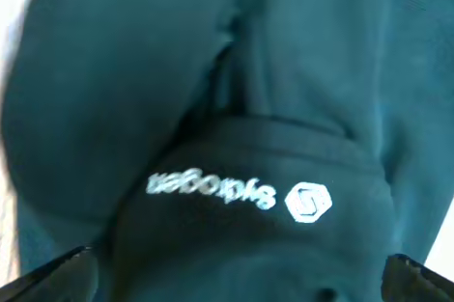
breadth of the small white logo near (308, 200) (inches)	0.7
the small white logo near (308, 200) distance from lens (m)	0.128
